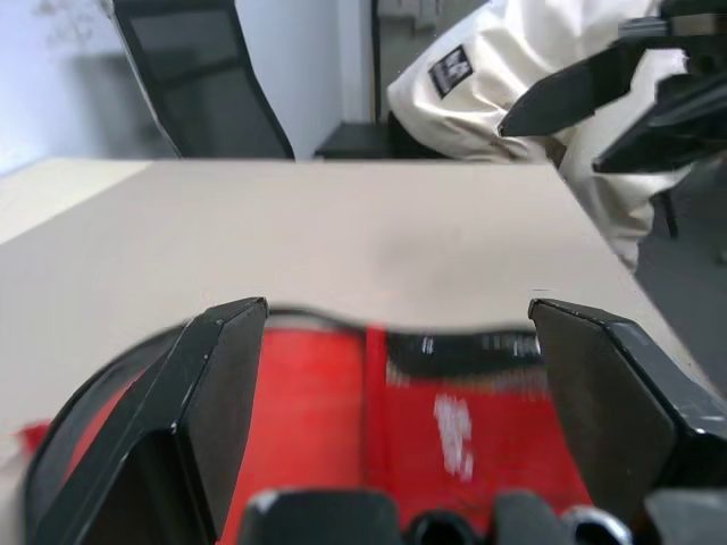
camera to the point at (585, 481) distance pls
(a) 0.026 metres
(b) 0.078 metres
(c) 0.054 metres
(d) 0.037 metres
(b)
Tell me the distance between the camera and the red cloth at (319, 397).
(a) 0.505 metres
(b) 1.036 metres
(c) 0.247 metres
(c)
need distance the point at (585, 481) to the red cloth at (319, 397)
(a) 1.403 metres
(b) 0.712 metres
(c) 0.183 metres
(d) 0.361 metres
(c)
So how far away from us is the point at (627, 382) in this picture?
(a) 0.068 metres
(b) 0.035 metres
(a)
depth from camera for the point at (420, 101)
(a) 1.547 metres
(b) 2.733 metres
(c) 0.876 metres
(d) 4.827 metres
(c)
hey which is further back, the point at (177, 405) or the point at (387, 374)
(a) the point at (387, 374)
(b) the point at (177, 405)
(a)
